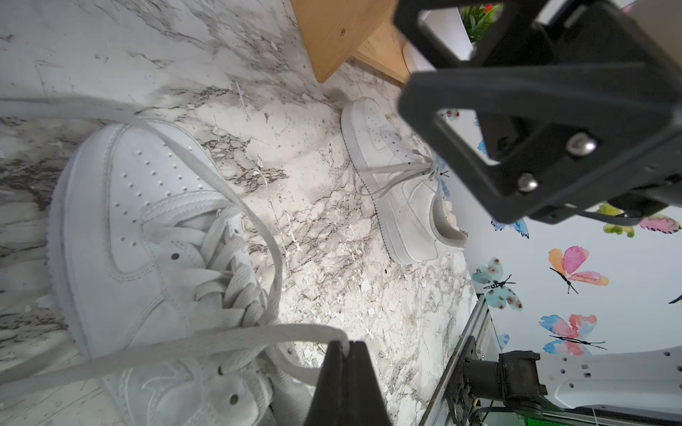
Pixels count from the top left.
The approach depth from the fingertips to the shoe @ (422, 235) is about 25.0 cm.
The shoe @ (422, 235) lies to the gripper's right.
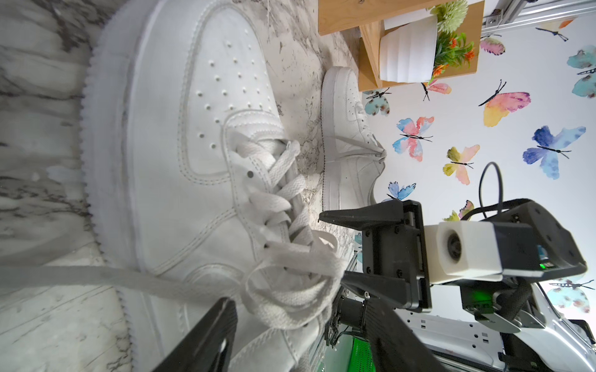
The approach depth from the fingertips to the white sneaker @ (354, 154) is about 30.6 cm.
The white sneaker @ (354, 154) lies to the gripper's right.
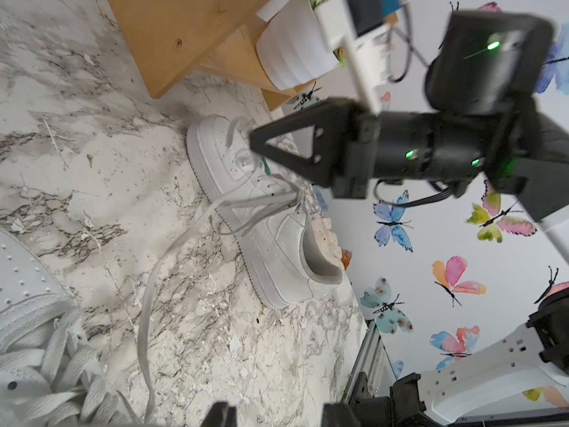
The approach depth from the fingertips to the white sneaker @ (262, 213) is about 33.4 cm.
The white sneaker @ (262, 213) lies to the gripper's left.
